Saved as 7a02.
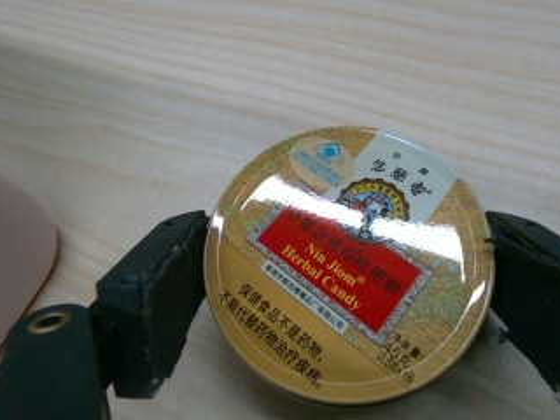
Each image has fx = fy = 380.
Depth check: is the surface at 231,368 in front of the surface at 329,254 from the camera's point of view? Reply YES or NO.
NO
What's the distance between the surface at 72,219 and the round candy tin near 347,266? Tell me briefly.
Just about 10.3 cm.
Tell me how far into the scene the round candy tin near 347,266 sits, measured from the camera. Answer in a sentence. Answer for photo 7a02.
It's 7.5 cm away.
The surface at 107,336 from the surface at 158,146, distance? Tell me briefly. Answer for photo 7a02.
Best guess: 9.2 cm.
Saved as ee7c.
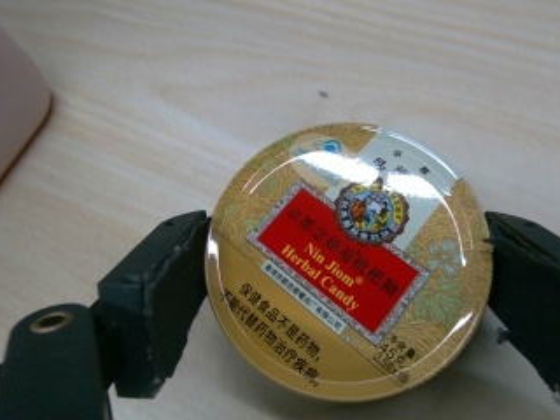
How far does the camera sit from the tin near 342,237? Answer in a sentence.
The camera is 7.9 cm from the tin near 342,237.
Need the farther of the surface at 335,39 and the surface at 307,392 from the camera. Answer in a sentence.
It's the surface at 335,39.
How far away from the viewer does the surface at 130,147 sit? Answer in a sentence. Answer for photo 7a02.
That's 14.5 cm.
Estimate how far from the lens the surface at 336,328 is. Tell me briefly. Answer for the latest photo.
Estimated at 7.4 cm.
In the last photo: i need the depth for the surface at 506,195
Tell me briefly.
Somewhere near 11.4 cm.
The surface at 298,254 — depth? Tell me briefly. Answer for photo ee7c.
Around 7.9 cm.
